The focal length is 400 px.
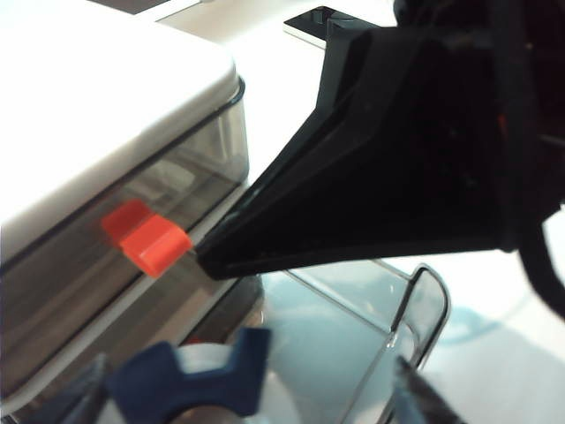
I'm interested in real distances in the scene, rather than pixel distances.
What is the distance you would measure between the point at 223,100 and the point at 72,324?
3.56 inches

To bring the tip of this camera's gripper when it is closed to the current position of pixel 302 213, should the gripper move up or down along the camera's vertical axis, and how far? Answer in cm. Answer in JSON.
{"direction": "up", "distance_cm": 3.8}

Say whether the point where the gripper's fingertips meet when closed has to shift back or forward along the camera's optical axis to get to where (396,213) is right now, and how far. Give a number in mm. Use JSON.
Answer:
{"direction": "forward", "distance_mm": 21}

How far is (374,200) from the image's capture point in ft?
0.373

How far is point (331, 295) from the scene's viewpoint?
0.850ft

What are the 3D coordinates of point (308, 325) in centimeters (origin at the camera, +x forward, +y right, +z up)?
(24.5, 1.1, -6.9)

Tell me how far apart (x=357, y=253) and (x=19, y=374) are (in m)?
0.111

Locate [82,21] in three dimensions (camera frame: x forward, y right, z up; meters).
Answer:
(0.165, -0.085, 0.078)

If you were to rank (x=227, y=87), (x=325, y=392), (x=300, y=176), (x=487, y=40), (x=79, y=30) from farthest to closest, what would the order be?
(x=325, y=392)
(x=79, y=30)
(x=227, y=87)
(x=300, y=176)
(x=487, y=40)

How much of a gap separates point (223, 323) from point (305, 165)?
14.7cm

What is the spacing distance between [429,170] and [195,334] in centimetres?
14.7

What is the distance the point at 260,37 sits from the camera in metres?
0.505

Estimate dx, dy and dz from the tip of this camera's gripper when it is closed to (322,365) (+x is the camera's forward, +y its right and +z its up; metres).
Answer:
(0.134, 0.028, -0.049)

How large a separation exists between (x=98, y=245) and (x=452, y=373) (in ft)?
0.645

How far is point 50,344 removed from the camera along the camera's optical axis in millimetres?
130

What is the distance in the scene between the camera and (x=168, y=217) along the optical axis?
0.481ft

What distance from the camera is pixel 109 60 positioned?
143 millimetres

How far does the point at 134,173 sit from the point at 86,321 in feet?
0.184

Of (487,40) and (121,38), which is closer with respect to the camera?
(487,40)

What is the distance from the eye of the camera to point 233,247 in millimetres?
113

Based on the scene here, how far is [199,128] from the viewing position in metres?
0.135

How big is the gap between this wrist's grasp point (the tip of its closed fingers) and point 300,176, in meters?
0.050

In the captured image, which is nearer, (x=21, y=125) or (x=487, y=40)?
(x=487, y=40)

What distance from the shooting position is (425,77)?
0.301ft

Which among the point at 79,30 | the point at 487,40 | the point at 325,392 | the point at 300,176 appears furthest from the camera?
the point at 325,392

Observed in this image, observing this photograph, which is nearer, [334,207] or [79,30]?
[334,207]

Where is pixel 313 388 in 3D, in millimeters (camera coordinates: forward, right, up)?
(221, 13, -96)
